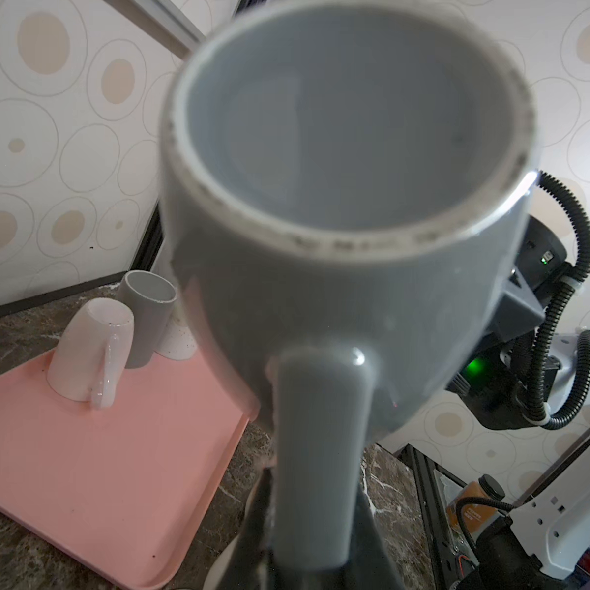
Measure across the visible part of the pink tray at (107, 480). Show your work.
Actual span: about 27.1 cm
Edges: (6, 372), (209, 502)
Span in pixels = sqrt((209 - 6)^2 + (502 - 372)^2) = 241 px
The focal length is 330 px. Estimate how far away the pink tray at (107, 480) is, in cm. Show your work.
Depth = focal length * actual span / span in pixels = 330 * 27.1 / 241 = 37.1 cm
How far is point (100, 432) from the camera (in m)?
0.390
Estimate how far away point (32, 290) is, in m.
0.528
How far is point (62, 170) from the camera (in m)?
0.463
